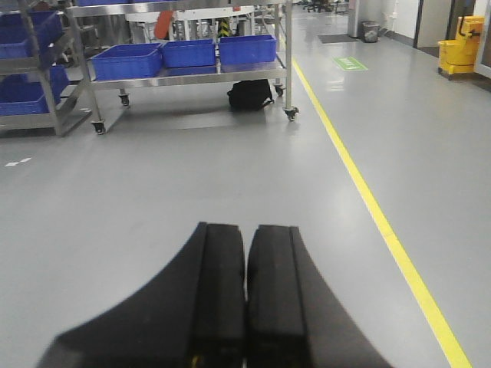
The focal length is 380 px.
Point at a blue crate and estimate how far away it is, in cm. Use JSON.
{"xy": [244, 49], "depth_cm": 291.3}
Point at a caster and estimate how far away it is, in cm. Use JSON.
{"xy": [100, 126], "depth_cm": 270.6}
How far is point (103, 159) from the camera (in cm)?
235.7
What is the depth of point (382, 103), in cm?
305.8
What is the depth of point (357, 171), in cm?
205.4
